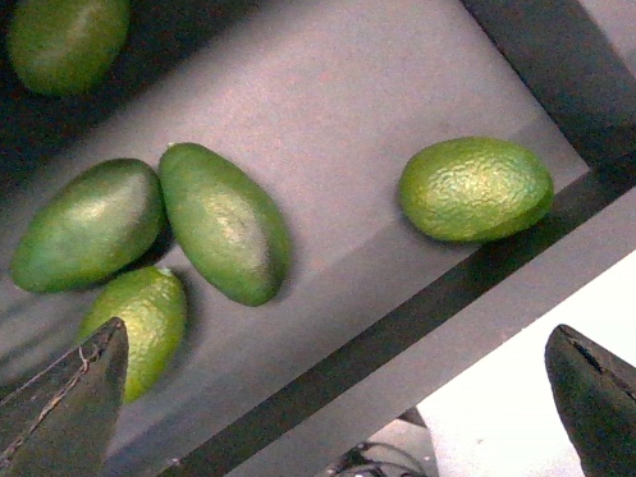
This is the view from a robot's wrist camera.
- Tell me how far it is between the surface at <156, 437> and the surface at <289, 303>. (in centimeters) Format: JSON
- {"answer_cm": 11.4}
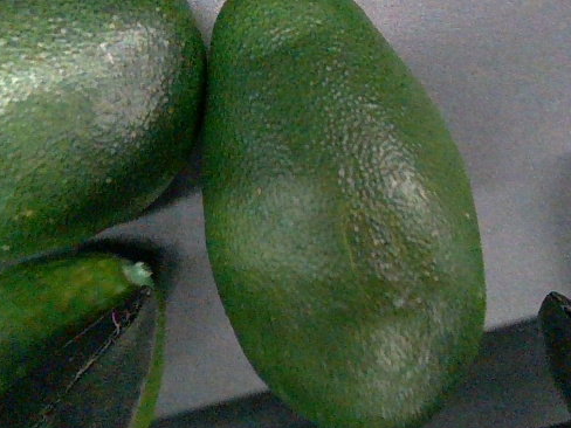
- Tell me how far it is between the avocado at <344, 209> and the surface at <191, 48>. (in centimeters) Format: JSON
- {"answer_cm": 4.2}
